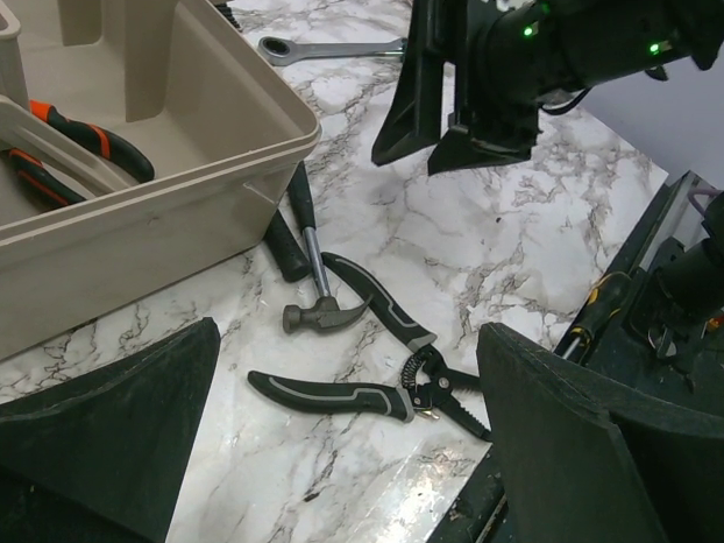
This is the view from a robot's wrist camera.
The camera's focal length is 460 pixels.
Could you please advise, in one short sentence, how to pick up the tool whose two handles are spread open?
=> Please hold it by its padded handles and keep fingers away from the jaws.
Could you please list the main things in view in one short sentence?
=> There is a beige bin, a claw hammer, a wrench, a plier-like tool with open handles, and black robot grippers on a marble-patterned surface.
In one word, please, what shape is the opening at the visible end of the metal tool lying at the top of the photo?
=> Round
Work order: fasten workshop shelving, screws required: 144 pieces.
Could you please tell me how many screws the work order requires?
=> 144 pieces
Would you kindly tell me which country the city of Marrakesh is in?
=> Marrakesh is in Morocco.
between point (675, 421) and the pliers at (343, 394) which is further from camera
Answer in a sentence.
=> Given point (675, 421) and the pliers at (343, 394), the farther one from the lens is the pliers at (343, 394).
